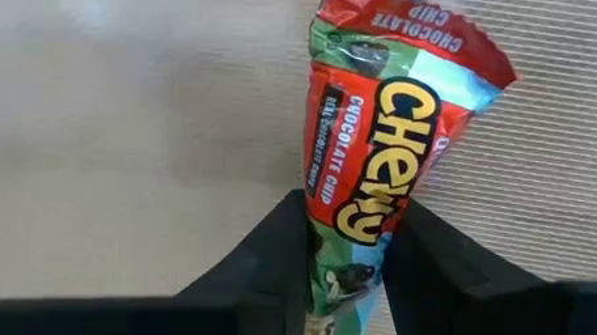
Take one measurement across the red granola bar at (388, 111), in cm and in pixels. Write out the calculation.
True size: about 6.7 cm
Opposite edges: (309, 305), (433, 2)
Apparent size = sqrt((433 - 309)^2 + (305 - 2)^2) = 327 px
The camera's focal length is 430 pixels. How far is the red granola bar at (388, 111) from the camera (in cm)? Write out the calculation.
Depth = focal length * true size / apparent size = 430 * 6.7 / 327 = 8.8 cm
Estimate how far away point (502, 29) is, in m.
0.105
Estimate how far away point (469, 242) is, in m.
0.073
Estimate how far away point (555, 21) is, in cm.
10.3
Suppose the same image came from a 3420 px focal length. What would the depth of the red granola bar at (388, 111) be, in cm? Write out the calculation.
Depth = focal length * true size / apparent size = 3420 * 6.7 / 327 = 70.1 cm
